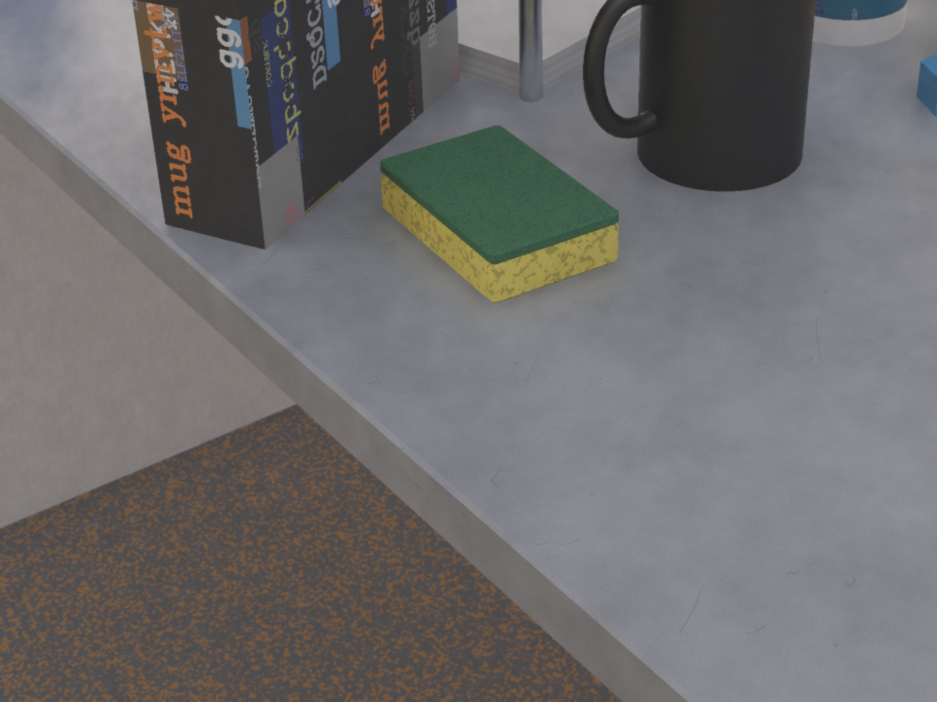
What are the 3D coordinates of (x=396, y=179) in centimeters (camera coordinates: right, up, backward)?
(-3.3, 7.8, -79.5)

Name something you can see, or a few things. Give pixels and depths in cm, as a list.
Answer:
- mug (712,89): 79.7 cm

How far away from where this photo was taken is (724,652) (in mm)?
573

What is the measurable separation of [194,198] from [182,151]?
0.93 inches

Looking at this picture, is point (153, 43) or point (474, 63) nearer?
point (153, 43)

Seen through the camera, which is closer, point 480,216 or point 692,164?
point 480,216

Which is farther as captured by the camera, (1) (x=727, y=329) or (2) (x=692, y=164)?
(2) (x=692, y=164)

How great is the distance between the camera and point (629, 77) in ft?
3.052

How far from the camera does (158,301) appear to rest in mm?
1767

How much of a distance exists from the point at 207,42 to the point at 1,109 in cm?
24.4

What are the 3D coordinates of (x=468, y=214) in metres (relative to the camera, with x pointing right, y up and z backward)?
(0.000, 0.059, -0.762)

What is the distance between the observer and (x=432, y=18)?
88.7 cm

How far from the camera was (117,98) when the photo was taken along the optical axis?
36.53 inches

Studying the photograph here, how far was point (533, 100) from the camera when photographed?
0.909 meters

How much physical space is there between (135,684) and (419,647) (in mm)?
261

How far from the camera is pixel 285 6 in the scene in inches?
29.88

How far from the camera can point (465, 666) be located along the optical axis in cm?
159.6

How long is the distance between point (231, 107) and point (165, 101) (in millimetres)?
36
